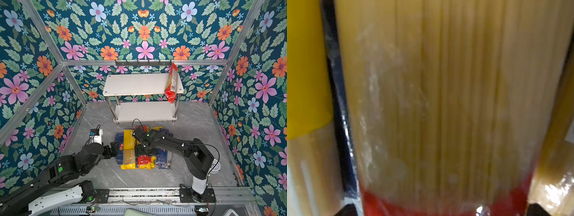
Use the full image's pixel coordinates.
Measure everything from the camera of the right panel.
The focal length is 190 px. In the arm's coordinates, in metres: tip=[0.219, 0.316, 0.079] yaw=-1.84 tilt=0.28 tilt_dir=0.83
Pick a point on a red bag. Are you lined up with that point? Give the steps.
Red bag: at (444, 74)
Spot straight below the gripper: (438, 213)
Gap right in the image: about 0.005 m
Gap up in the image: about 0.068 m
Image right, in the arm's axes = (cos(yaw), sin(yaw)) = (cos(-1.84), sin(-1.84)) = (-0.266, -0.964)
Image up, in the arm's axes = (-sin(yaw), cos(yaw)) = (0.964, -0.266)
Move = gap right * image right + gap up * image up = 0.005 * (-0.266, -0.964) + 0.068 * (0.964, -0.266) = (0.064, -0.023) m
Target = tip + move = (0.219, 0.316) + (0.064, -0.023) = (0.283, 0.293) m
Distance to move = sqrt(0.064^2 + (-0.023)^2) = 0.068 m
Lined up (within 0.02 m)? 0.068 >= 0.02, so no
